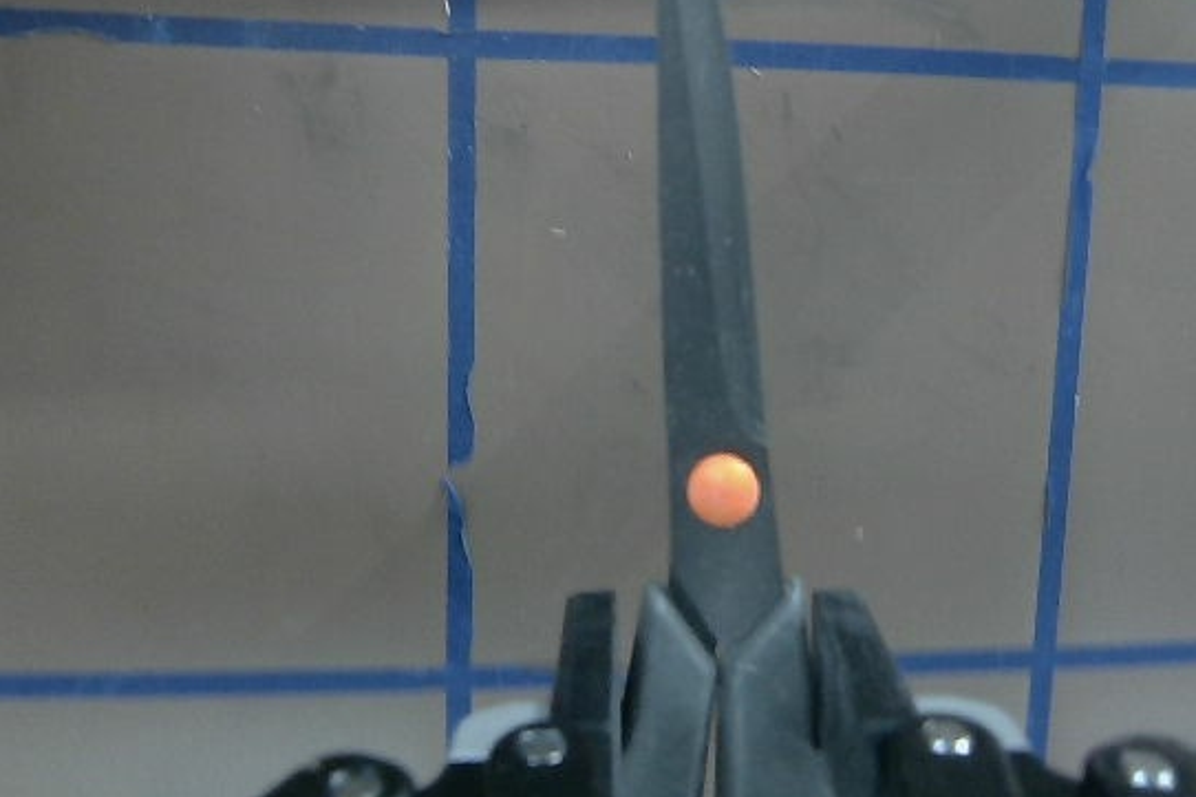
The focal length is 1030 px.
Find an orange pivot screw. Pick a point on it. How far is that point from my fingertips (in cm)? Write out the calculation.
Where the fingertips would meet: pixel (713, 659), depth ≈ 16.0 cm
Orange pivot screw: pixel (724, 486), depth ≈ 14.5 cm
Forward = object depth - fingertip depth = 14.5 - 16.0 = -1.5 cm
Right of the fingertips ≈ 0.0 cm
Down from the fingertips ≈ -3.0 cm
Straight-line distance = √(forward² + right² + down²) = √((-1.5)² + 0.0² + (-3.0)²) = 3.4 cm
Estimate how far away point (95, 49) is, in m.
0.353
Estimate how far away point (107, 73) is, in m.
0.355
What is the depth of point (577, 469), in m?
0.391
